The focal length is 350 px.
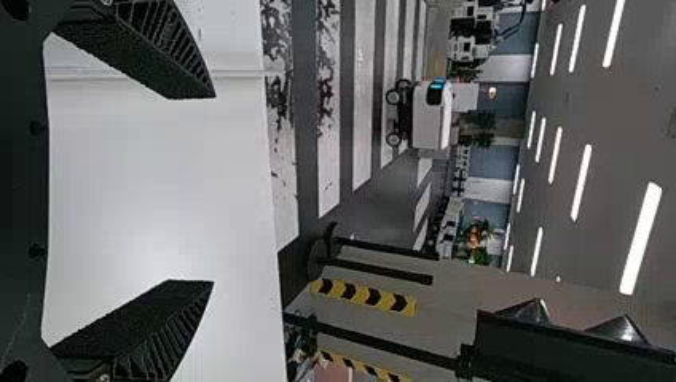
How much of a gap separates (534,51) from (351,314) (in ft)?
45.633

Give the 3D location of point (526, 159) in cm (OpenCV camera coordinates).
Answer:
(630.2, -98.6, 1148.4)

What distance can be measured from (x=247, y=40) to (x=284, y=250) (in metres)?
1.831

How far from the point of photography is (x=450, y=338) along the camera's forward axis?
2395 millimetres

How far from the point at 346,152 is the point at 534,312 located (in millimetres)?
1909

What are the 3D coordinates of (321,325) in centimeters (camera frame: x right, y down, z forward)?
(-8.7, 70.3, 177.6)

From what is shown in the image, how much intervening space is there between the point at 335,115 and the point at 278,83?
849mm

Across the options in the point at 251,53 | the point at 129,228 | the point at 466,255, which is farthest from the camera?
the point at 466,255

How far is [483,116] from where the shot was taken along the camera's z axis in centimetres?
1385.7

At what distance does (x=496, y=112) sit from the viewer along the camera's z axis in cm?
1377.2

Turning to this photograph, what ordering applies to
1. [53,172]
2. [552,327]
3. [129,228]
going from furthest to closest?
[552,327], [129,228], [53,172]

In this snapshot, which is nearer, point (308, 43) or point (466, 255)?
point (308, 43)

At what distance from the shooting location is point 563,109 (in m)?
7.360

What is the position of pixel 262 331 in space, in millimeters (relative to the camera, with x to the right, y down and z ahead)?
(-144, 271, 654)

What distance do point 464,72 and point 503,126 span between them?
559.0cm

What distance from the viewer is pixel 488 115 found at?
541.36 inches

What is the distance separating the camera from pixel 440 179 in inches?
438.00

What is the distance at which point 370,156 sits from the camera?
12.245 feet

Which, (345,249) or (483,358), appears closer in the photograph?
(483,358)

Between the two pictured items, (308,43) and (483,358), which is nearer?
(483,358)

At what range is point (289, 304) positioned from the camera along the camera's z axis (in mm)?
2380

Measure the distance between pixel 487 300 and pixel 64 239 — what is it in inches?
106.16

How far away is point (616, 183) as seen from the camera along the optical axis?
4172mm
